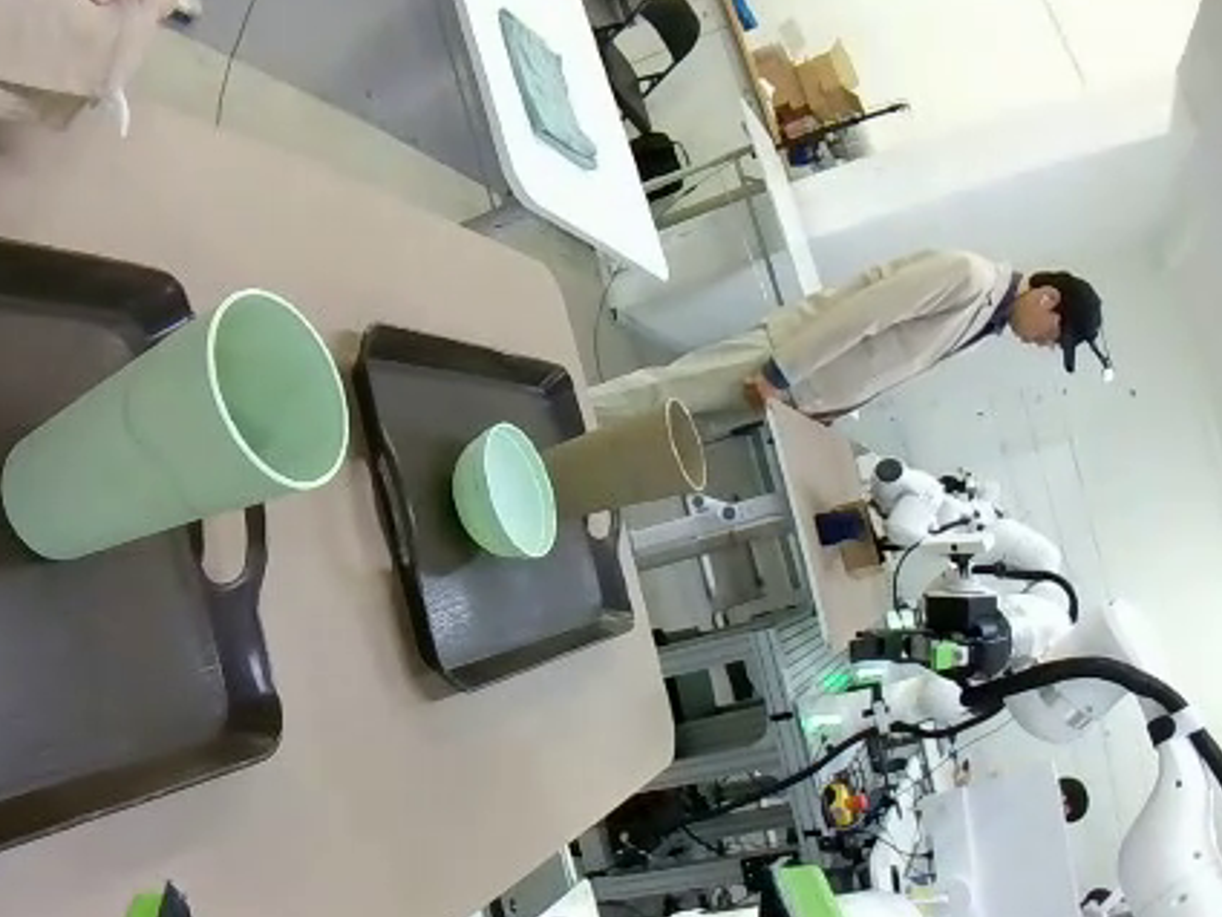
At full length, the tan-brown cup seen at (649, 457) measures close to fourteen centimetres.
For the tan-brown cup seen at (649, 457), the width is seven centimetres.
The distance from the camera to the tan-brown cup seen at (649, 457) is eighty-nine centimetres.
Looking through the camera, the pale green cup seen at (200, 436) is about thirty-nine centimetres away.
